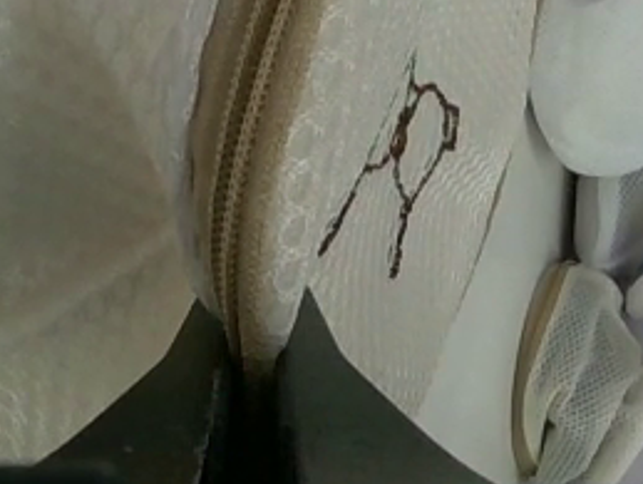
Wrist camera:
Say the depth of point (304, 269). 118 millimeters
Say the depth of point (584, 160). 611 millimeters
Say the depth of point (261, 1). 105 millimeters
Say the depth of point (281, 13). 105 millimeters
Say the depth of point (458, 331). 533 millimeters
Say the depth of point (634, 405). 652 millimeters
